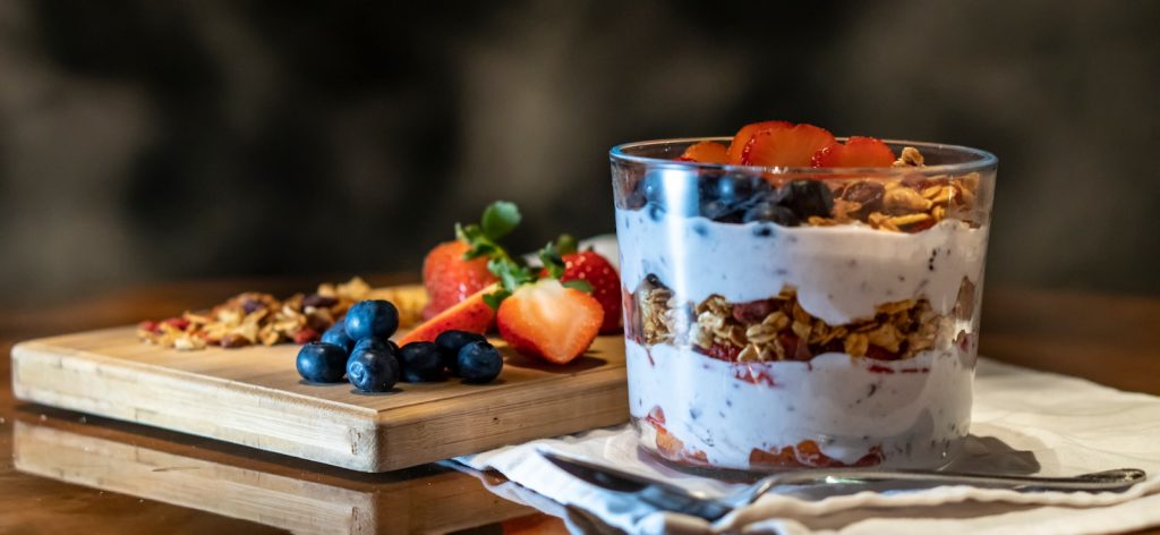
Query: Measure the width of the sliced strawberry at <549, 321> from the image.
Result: 30 mm.
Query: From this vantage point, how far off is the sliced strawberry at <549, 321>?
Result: 610 mm.
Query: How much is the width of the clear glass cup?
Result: 85 mm.
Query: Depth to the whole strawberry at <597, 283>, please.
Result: 667 mm.
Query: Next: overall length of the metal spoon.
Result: 143 mm.
